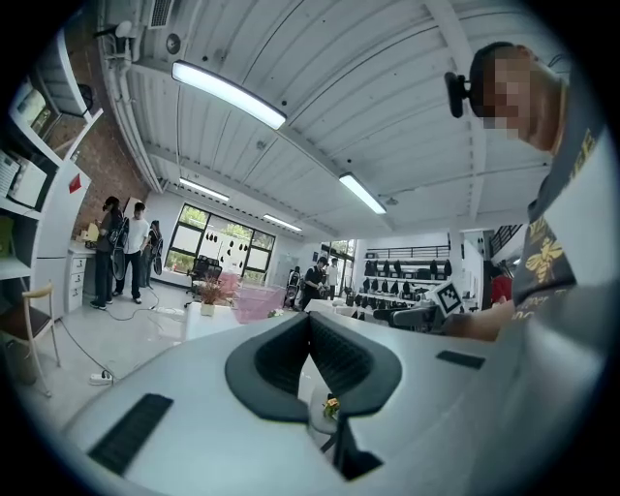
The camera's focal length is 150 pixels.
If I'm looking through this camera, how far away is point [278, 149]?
196.6 cm
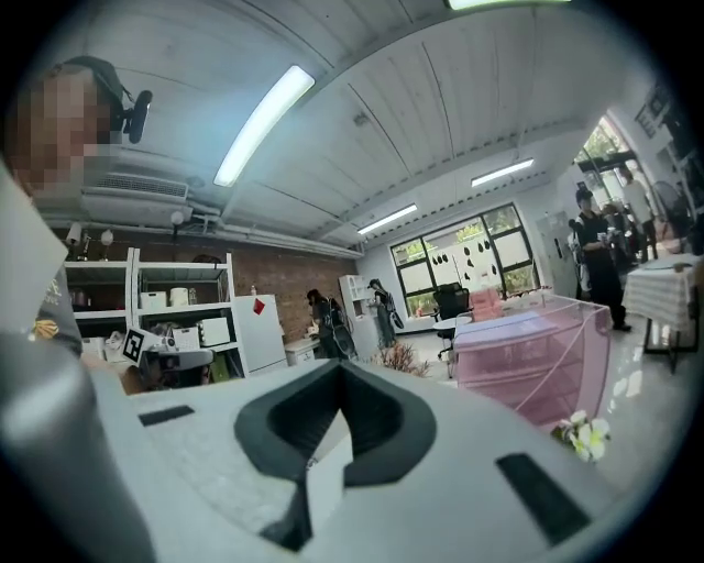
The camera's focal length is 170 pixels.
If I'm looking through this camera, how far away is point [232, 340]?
153.0 cm
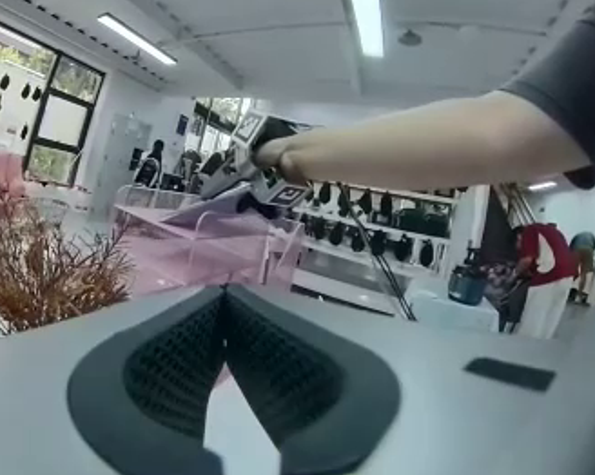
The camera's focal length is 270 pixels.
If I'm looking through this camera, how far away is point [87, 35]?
254.4 cm
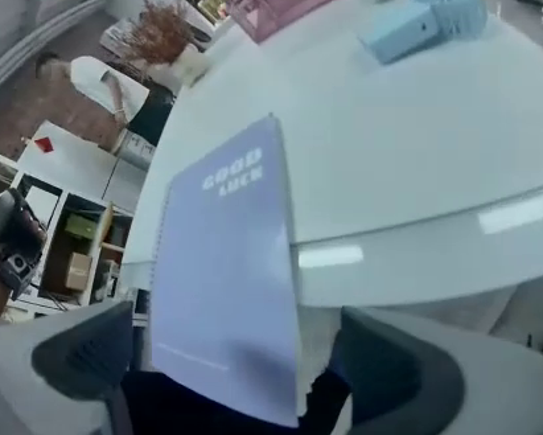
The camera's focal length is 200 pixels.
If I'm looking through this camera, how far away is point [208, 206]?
20.1 cm
